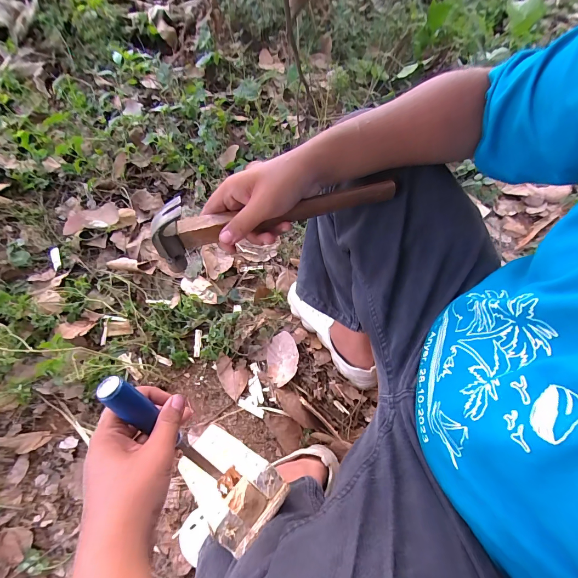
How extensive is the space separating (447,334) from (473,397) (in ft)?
0.298

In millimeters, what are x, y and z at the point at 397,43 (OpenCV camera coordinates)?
(412, -928, 1224)

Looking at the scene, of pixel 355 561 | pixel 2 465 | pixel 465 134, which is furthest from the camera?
pixel 2 465

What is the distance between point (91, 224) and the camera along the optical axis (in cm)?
80.4

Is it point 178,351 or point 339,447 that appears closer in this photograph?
point 339,447

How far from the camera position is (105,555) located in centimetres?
20.6

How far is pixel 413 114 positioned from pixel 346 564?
423 mm

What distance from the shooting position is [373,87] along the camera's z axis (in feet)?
4.087

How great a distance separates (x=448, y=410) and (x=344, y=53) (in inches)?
60.01

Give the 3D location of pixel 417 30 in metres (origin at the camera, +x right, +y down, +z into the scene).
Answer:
(0.479, -0.965, 1.211)

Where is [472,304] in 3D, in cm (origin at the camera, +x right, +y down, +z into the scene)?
(17.0, 1.4, 29.9)

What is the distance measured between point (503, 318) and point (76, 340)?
725 millimetres

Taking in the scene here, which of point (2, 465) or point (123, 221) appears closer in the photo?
point (2, 465)

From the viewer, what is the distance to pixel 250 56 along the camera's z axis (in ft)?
4.324

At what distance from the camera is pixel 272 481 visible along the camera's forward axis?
0.384 metres

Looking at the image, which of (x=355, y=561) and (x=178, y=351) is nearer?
(x=355, y=561)

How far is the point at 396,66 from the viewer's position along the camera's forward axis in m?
1.253

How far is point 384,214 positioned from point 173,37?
144.1 centimetres

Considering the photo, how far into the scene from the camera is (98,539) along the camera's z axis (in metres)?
0.212

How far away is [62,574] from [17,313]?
0.463 metres

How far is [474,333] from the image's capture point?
0.299 m

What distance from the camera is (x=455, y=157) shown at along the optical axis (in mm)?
383

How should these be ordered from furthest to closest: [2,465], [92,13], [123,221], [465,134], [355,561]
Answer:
[92,13], [123,221], [2,465], [465,134], [355,561]
